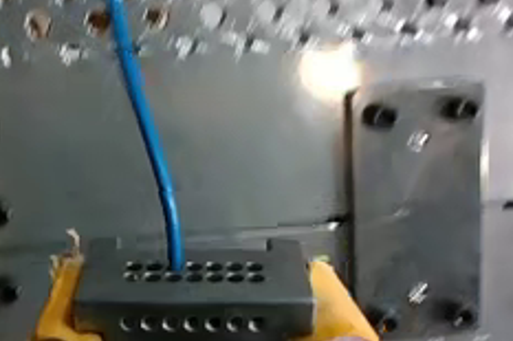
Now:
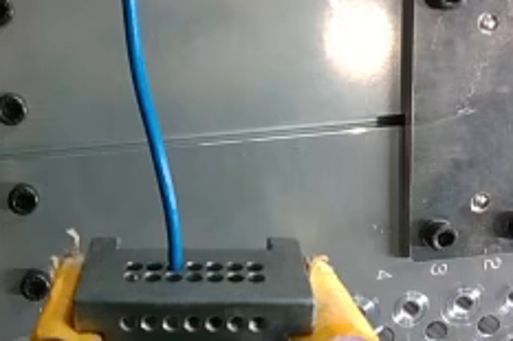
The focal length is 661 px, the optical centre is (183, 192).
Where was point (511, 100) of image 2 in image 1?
[443, 203]
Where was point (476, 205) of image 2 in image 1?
[417, 293]
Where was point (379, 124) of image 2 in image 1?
[328, 223]
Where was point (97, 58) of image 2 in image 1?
[75, 169]
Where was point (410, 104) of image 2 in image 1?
[353, 207]
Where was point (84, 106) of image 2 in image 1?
[62, 211]
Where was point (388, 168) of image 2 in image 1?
[336, 261]
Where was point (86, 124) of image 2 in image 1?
[64, 226]
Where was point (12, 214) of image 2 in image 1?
out of view
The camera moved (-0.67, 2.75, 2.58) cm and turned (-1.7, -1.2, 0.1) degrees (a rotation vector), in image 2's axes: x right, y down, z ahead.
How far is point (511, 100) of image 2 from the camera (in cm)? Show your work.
In image 1: (443, 203)
Lens distortion: small
Without the rotation = (443, 203) rotated by (1.7, 1.2, -0.1) degrees = (459, 183)
Disparity in y = 183 - 100 = 83 px
Pixels from centre = 183 - 192 = -9 px
Depth = (focal length × move down - pixels from centre × move ahead) / disparity = (661 × 2.75 - (-9) × 2.58) / 83 = (1817.75 - (-23.22)) / 83 = 1840.97 / 83 = 22.2 cm
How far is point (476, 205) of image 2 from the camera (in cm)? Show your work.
In image 1: (417, 293)
Lens distortion: small
Without the rotation = (417, 293) rotated by (1.7, 1.2, -0.1) degrees = (432, 273)
Disparity in y = 273 - 205 = 68 px
Pixels from centre = 273 - 192 = 81 px
Depth = (focal length × move down - pixels from centre × move ahead) / disparity = (661 × 2.75 - 81 × 2.58) / 68 = (1817.75 - 208.98) / 68 = 1608.77 / 68 = 23.7 cm
